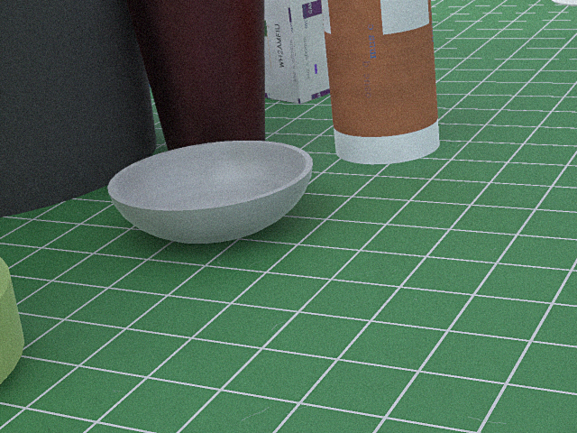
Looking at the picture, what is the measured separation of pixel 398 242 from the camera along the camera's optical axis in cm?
46.7

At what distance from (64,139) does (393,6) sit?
181 mm

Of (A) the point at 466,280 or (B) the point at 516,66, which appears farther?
(B) the point at 516,66

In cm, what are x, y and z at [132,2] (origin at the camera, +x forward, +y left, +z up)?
(56.0, 8.1, 11.1)

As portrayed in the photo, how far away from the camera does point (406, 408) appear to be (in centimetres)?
34.2

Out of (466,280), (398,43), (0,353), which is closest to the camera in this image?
(0,353)

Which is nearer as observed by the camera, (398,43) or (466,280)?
(466,280)

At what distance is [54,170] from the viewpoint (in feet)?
1.831

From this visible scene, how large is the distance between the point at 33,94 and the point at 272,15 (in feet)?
0.648

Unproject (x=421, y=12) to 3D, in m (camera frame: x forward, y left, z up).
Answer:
(0.546, -0.067, 0.103)

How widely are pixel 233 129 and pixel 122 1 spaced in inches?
3.59

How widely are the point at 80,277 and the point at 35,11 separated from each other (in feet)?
0.475

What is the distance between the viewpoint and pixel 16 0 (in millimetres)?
523

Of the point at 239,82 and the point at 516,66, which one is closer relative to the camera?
the point at 239,82

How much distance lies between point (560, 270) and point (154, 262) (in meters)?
0.173

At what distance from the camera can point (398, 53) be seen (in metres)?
0.545

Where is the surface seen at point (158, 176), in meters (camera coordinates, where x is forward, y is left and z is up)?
(0.531, 0.064, 0.020)

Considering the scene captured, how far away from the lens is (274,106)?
0.695 m

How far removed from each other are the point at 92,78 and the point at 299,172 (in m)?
0.130

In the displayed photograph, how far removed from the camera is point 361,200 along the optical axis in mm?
519

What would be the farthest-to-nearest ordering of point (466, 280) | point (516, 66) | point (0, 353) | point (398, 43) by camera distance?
point (516, 66), point (398, 43), point (466, 280), point (0, 353)

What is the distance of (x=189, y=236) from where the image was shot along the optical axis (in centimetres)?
46.9

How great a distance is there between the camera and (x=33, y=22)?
0.531m
